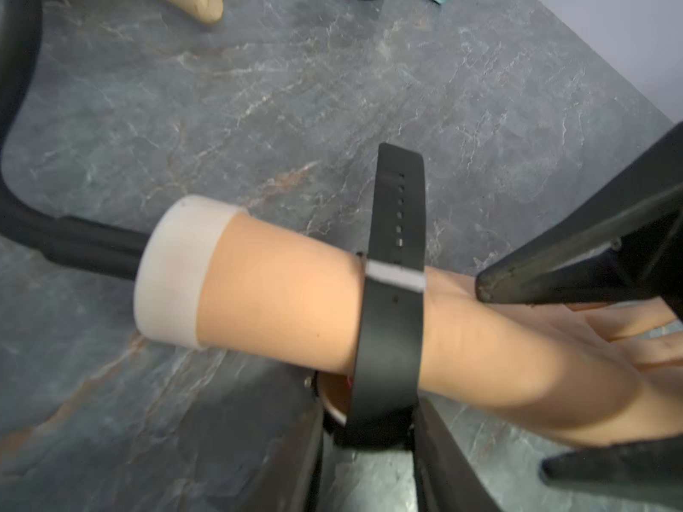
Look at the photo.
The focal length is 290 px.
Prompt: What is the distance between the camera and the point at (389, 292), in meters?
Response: around 0.089 m

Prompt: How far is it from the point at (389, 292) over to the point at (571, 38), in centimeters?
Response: around 53.6 cm

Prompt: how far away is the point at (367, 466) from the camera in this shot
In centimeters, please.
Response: around 11.4 cm

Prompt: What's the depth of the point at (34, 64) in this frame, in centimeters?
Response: around 15.4 cm

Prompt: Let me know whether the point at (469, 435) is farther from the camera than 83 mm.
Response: yes

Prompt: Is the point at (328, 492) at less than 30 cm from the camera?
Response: yes

